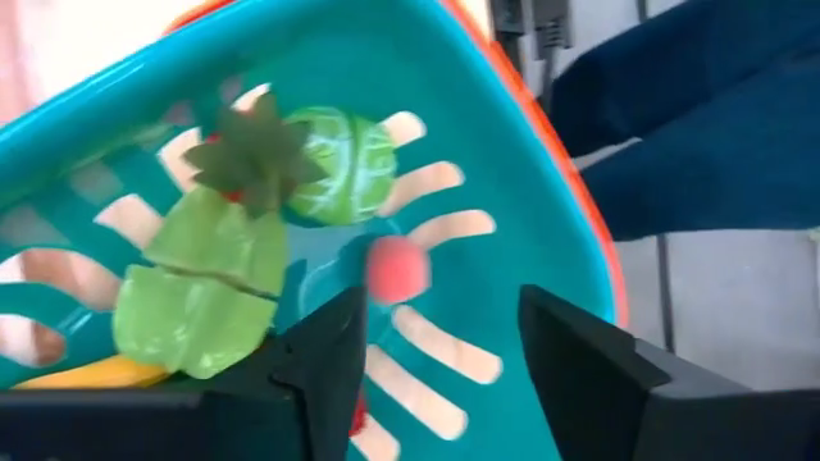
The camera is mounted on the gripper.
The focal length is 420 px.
Question: With pixel rows counted downward from the top edge, which has the smaller row number, the pale green fruit at pixel x=203, y=284 or the green lime slice at pixel x=342, y=163?
Answer: the green lime slice

Question: If this image were a map with north pointing up, which of the pale green fruit at pixel x=203, y=284 or the green lime slice at pixel x=342, y=163 would lie further north?
Answer: the green lime slice

Question: Someone behind the camera is looking at the pale green fruit at pixel x=203, y=284. Which way should they turn their head to see the green lime slice at pixel x=342, y=163, right or left?
Answer: right

Question: In the camera image, with column numbers increasing leftward, does the pale green fruit at pixel x=203, y=284 have a smaller or larger column number than the gripper?
Answer: larger

